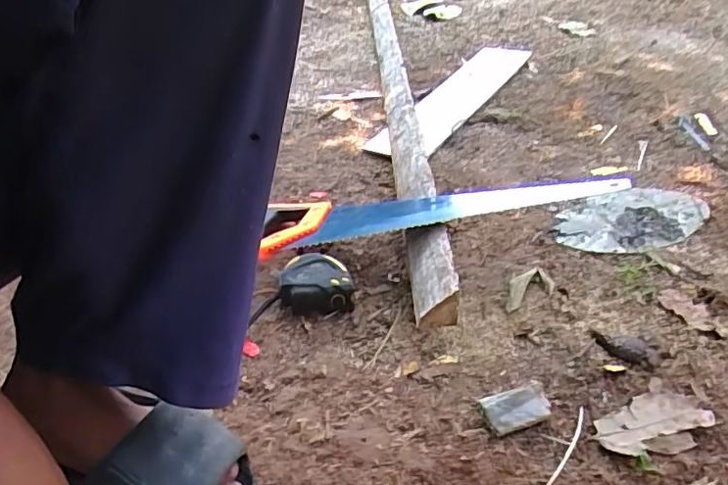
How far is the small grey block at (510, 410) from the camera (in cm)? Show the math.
Endpoints: (484, 420), (547, 398)
Physical size: about 5.8 cm
Apparent size = sqrt((547 - 484)^2 + (420 - 398)^2) = 67 px
Focal length: about 550 px
Depth = focal length * physical size / apparent size = 550 * 5.8 / 67 = 47.6 cm
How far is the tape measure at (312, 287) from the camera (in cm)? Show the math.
Endpoints: (278, 286), (355, 286)
Physical size: about 8.6 cm
Apparent size = 355 - 278 = 77 px
Depth = focal length * physical size / apparent size = 550 * 8.6 / 77 = 61.4 cm
